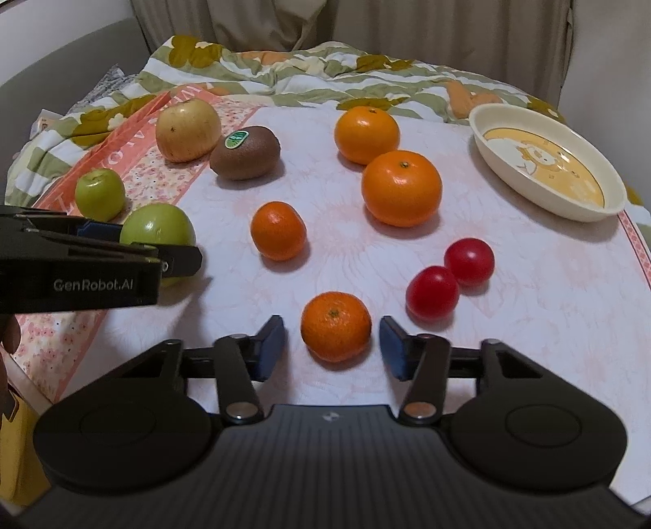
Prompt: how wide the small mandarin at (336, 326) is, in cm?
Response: ~3.6 cm

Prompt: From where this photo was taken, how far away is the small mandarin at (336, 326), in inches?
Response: ~5.6 in

